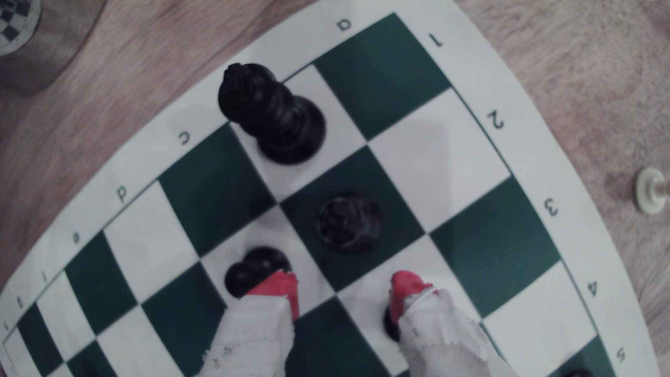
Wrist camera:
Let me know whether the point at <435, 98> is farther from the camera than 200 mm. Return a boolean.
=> False
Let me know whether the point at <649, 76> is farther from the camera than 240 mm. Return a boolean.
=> False
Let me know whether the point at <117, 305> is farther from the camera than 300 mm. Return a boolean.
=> False
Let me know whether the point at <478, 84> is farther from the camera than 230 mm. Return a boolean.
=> False
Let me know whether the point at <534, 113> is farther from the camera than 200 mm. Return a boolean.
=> False
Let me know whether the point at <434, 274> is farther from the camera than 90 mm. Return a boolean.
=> True
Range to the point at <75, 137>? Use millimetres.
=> 163 mm.
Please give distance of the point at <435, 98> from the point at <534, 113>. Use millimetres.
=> 38 mm.
